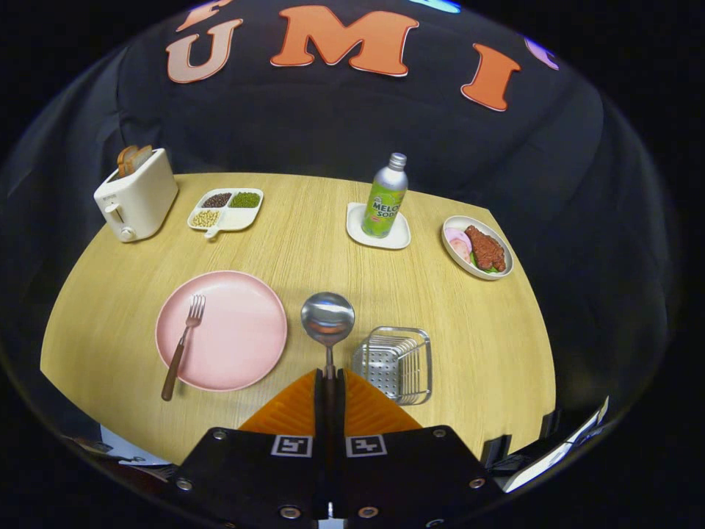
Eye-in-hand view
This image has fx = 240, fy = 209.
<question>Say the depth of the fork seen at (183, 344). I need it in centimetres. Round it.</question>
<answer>24</answer>
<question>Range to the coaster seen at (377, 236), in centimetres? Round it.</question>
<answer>47</answer>
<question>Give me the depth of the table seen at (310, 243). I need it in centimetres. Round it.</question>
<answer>44</answer>
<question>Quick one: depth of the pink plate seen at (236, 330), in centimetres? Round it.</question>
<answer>30</answer>
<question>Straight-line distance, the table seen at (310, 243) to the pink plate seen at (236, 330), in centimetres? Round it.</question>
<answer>23</answer>
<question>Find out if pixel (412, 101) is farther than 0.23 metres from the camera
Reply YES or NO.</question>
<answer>YES.</answer>
